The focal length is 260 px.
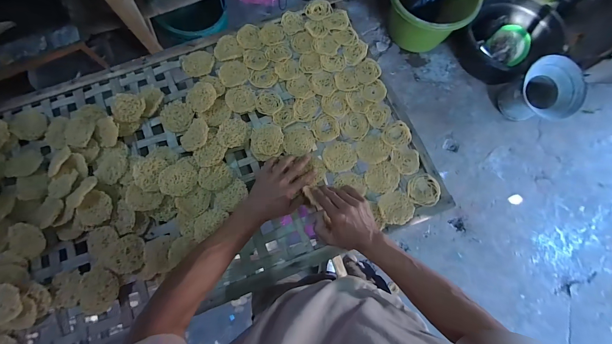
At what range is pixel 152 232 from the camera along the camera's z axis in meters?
0.519

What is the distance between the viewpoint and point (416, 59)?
1.558 metres

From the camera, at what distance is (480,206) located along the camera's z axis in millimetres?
1343

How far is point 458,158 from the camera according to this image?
1.416m

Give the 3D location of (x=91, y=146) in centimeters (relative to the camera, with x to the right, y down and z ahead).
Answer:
(-46.3, -5.5, 55.8)

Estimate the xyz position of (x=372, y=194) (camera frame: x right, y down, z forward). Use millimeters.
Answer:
(142, 49, 551)

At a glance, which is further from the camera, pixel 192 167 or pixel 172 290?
pixel 192 167

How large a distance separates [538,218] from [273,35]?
1508mm

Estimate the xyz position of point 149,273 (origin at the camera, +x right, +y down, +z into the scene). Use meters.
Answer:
(-0.296, 0.192, 0.491)

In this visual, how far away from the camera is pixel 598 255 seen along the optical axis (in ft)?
3.941

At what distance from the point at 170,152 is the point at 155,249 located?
202 mm

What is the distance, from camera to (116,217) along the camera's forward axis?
0.518m

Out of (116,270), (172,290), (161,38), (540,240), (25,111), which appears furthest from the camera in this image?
(161,38)

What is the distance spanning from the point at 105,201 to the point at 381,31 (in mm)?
1688

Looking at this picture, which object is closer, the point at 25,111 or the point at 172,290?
the point at 172,290

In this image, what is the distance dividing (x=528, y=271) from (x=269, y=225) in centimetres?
136.4

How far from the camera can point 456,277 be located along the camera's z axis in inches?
48.93

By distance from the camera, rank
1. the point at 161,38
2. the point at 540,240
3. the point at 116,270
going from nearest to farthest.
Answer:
1. the point at 116,270
2. the point at 540,240
3. the point at 161,38

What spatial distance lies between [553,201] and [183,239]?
5.524ft

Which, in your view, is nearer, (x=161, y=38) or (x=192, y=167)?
(x=192, y=167)

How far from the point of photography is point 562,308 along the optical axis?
1147 mm

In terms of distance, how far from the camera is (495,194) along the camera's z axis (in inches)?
53.39

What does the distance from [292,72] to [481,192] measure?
1.261 meters
